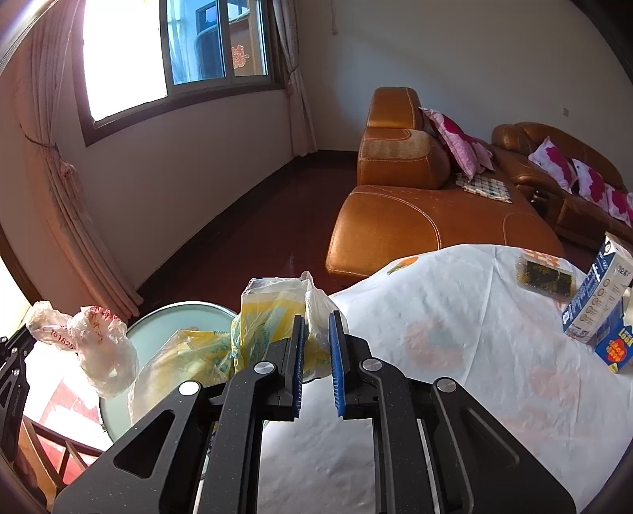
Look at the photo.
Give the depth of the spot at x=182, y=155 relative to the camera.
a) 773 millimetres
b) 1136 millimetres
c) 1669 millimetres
b) 1136 millimetres
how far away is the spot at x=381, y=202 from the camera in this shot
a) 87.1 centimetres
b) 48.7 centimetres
a) 87.1 centimetres
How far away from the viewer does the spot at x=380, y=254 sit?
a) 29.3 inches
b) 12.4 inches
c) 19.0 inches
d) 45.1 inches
a) 29.3 inches
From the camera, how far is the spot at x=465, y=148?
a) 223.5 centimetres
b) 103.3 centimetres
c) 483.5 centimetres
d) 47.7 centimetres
b) 103.3 centimetres
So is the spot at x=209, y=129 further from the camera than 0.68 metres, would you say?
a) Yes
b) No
a) Yes
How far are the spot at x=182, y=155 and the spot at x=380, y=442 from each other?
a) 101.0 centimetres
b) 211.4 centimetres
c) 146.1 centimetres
c) 146.1 centimetres
